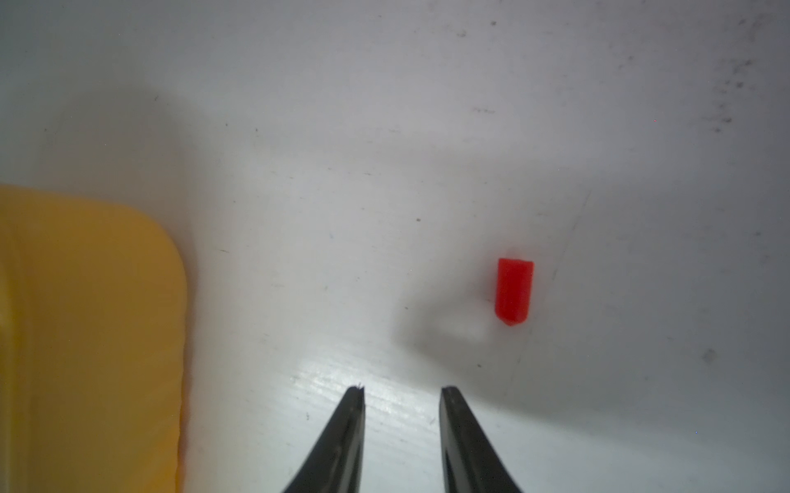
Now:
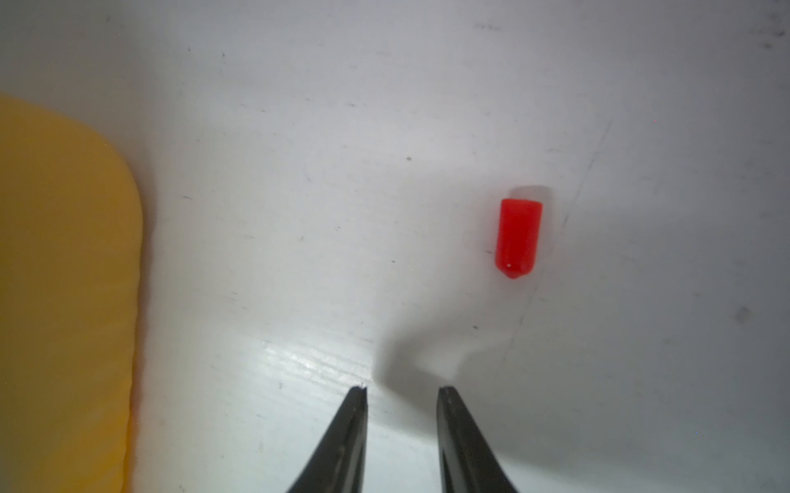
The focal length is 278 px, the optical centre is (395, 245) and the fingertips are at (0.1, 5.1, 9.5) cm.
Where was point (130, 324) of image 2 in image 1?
[178, 380]
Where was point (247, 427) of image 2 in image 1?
[277, 455]
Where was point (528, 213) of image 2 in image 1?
[522, 271]
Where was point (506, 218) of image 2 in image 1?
[503, 275]
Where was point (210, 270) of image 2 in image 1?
[245, 315]
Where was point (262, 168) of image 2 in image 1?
[290, 226]
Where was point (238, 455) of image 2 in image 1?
[269, 480]
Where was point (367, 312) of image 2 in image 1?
[383, 352]
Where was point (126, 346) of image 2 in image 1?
[175, 401]
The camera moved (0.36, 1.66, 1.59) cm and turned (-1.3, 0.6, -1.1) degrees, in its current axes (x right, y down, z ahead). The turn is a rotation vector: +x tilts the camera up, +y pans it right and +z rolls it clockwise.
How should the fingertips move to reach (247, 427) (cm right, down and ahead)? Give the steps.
Match in image 1: (277, 455)
Lens distortion: small
Corrected for the turn = (277, 455) rotated by (1.3, -0.6, 1.1) degrees = (272, 444)
Shift in x = 272 - 247 = 25 px
Pixels from centre = 272 - 395 = -123 px
Depth = (focal length * move right - pixels from centre * move ahead) / shift = (278 * 0.36 - (-123) * 1.59) / 25 = (100.08 - (-195.57)) / 25 = 295.65 / 25 = 11.8 cm
Right of the camera ~ -6.4 cm
Down from the camera ~ 7.3 cm
From the fingertips = (right, down, depth) - fingertips = (-6.4, 7.3, 11.8) - (0.1, 5.1, 9.5) = (-6.5, 2.2, 2.3) cm
Would the fingertips close on that exact spot? no
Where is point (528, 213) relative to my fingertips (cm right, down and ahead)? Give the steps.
Match in image 1: (522, 271)
Lens distortion: small, but non-square pixels can throw off triangulation
Depth by eye ~ 8.6 cm
Right of the camera = (x - centre x) * depth / focal length = (528 - 395) * 8.6 / 278 = 4.1 cm
Down from the camera = (y - centre y) * depth / focal length = (213 - 245) * 8.6 / 278 = -1.0 cm
From the fingertips = (right, down, depth) - fingertips = (4.1, -1.0, 8.6) - (0.1, 5.1, 9.5) = (4.0, -6.1, -0.9) cm
Would the fingertips close on that exact spot? no
